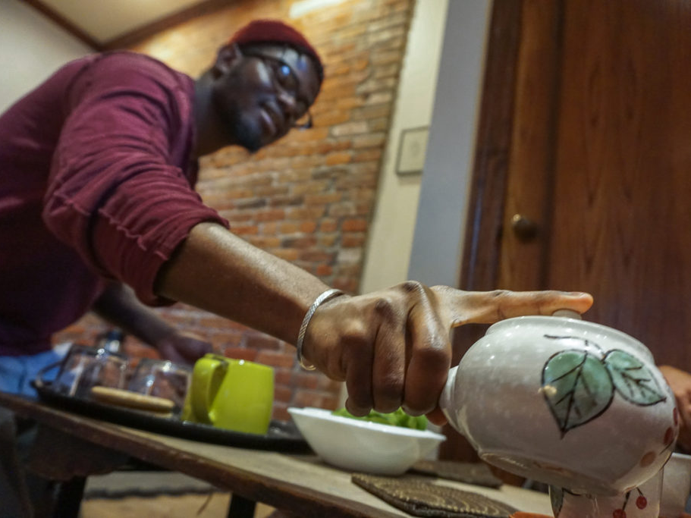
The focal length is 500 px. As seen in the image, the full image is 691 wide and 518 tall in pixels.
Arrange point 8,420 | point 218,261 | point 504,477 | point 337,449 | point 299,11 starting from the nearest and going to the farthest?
1. point 218,261
2. point 337,449
3. point 8,420
4. point 504,477
5. point 299,11

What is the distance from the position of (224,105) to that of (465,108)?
0.74m

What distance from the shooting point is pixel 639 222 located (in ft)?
3.93

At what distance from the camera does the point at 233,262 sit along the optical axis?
47cm

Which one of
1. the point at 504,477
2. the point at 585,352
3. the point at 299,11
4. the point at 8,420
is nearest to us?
the point at 585,352

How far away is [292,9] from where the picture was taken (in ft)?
9.09

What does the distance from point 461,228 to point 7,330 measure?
3.68ft

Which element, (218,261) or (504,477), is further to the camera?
(504,477)

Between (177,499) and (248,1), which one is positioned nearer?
(177,499)

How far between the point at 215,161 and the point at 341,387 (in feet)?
4.96

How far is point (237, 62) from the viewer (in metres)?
1.42

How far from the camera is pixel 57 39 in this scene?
140 centimetres

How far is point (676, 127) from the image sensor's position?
47.7 inches

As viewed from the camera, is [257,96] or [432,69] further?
[432,69]

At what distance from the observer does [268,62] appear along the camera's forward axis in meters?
1.43

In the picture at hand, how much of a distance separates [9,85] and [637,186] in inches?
62.0

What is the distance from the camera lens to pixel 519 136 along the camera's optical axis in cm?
145

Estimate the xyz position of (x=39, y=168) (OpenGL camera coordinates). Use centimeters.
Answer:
(-58, 17, -93)

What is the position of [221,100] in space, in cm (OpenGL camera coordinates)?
(-34, 43, -136)

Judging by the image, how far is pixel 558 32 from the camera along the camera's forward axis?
4.87 ft

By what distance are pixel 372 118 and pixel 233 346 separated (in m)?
1.19

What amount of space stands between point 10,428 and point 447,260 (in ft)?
3.59

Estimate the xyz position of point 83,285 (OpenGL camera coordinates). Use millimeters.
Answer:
(-533, -54, -1008)
